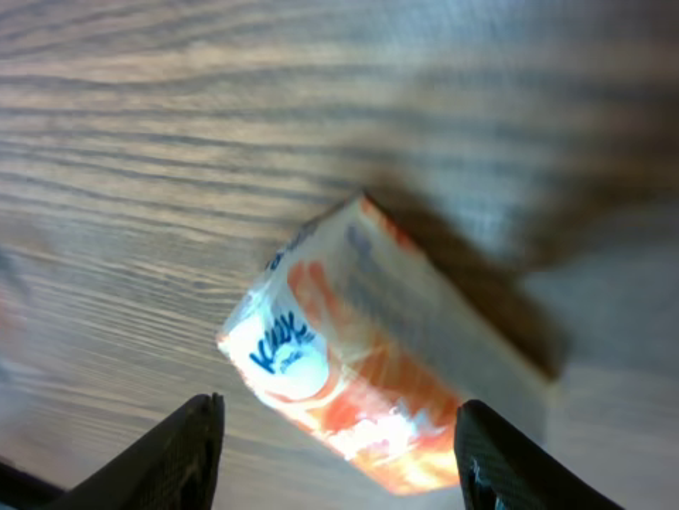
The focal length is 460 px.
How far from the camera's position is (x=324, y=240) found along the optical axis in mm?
103

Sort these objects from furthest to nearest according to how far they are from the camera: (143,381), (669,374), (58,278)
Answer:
(143,381), (58,278), (669,374)

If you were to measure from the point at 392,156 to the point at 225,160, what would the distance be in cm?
4.5

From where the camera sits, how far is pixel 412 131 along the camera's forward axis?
0.095m

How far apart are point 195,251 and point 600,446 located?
5.24 inches

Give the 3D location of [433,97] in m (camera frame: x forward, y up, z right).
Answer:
(0.090, 0.031, 0.018)

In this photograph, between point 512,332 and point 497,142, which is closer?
point 497,142

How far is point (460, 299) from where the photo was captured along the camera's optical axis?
0.114 metres

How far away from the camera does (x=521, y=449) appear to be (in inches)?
2.73

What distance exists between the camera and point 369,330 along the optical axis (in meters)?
0.100

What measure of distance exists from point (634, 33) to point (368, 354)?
0.075m

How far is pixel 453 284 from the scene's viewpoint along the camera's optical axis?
0.376 ft

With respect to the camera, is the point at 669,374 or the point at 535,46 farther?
the point at 669,374

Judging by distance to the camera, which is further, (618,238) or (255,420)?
(255,420)

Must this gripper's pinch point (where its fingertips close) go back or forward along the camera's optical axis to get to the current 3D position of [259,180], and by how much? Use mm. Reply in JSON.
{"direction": "forward", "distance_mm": 24}

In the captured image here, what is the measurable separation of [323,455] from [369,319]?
0.119 m

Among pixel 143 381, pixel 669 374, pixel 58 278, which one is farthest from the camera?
pixel 143 381

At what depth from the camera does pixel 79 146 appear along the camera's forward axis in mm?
137

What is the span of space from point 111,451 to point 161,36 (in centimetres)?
29.2

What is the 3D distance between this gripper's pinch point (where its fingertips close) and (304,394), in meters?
0.010

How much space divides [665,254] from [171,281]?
142 mm

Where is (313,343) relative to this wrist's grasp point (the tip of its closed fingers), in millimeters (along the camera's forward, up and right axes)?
(2, 16, -5)

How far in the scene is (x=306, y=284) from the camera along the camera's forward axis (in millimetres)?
98

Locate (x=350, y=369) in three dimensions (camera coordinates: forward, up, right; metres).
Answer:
(0.098, -0.024, 0.002)

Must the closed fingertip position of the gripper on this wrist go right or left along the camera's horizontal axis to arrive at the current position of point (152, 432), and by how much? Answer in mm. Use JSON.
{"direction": "left", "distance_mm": 30}

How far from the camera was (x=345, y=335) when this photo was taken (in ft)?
0.321

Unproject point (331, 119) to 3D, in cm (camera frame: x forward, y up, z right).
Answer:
(10.1, 3.0, -0.2)
